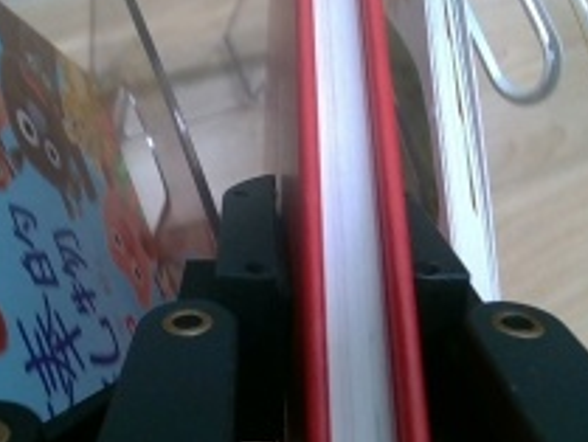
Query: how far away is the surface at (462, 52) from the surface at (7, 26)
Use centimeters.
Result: 16.7 cm
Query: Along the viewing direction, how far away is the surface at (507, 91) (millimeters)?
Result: 280 mm
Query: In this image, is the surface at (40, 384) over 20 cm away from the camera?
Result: No
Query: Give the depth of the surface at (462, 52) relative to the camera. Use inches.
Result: 9.3 in
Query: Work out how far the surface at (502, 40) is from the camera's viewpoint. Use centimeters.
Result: 42.2 cm
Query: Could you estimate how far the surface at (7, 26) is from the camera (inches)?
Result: 8.1 in
